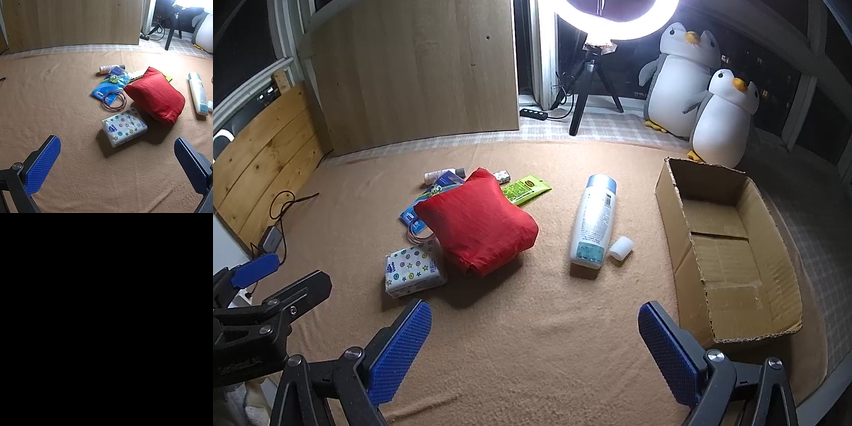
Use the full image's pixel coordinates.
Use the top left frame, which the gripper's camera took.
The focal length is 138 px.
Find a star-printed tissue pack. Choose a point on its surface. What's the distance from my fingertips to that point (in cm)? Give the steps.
Where the fingertips would meet: at (117, 131), depth ≈ 13.1 cm
Star-printed tissue pack: at (124, 126), depth ≈ 25.2 cm
Ahead = object depth − fingertip depth = 25.2 − 13.1 = 12.1 cm
Right of the fingertips ≈ 1.2 cm
Down from the fingertips ≈ 2.3 cm
Straight-line distance = √(ahead² + right² + down²) = √(12.1² + 1.2² + 2.3²) = 12.4 cm
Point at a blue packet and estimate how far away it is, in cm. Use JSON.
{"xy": [111, 83], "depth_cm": 34.7}
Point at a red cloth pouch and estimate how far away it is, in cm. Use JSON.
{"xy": [154, 95], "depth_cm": 26.2}
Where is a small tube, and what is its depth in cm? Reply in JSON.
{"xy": [110, 68], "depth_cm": 37.4}
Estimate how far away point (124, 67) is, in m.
0.389
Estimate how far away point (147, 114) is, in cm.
30.6
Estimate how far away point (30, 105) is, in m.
0.298
